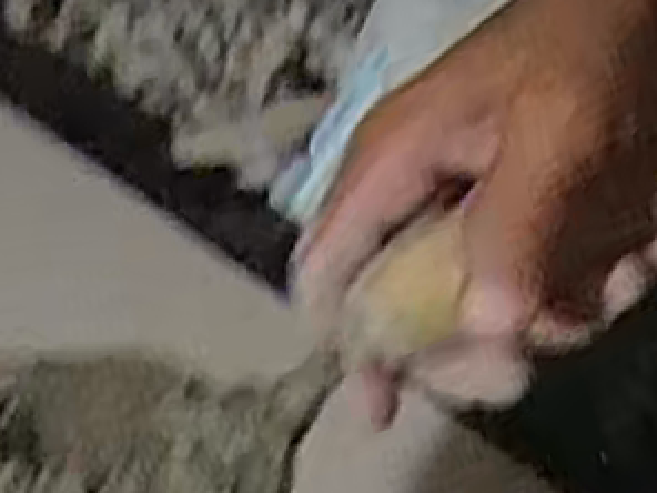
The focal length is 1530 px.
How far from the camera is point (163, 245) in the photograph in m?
0.780

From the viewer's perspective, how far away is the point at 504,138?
1.334ft

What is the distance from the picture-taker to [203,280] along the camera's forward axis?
806 millimetres

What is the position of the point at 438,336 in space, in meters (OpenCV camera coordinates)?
(0.030, 0.024, 0.413)

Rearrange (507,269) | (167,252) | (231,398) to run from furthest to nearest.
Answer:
(167,252) → (231,398) → (507,269)

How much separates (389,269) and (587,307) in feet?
0.180

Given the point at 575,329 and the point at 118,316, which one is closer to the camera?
the point at 575,329

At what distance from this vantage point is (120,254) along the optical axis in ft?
2.519

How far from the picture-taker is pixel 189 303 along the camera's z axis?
0.797 m

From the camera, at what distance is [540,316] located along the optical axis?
0.403 meters

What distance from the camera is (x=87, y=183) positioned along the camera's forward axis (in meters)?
0.744

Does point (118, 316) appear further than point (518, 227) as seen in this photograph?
Yes

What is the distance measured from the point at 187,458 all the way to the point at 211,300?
1.301ft

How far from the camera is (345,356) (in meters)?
0.417

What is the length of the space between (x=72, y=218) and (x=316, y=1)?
0.741ft

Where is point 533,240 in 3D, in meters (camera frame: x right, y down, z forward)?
(0.053, -0.001, 0.395)

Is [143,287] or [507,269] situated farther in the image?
[143,287]

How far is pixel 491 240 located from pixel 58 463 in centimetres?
13.1

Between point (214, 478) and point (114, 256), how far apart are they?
14.09 inches

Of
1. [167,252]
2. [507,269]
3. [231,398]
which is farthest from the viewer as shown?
[167,252]

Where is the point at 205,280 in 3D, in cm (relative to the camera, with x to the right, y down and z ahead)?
(-6.5, 1.8, 81.1)

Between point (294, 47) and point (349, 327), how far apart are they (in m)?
0.489

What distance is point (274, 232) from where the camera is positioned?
0.814 metres
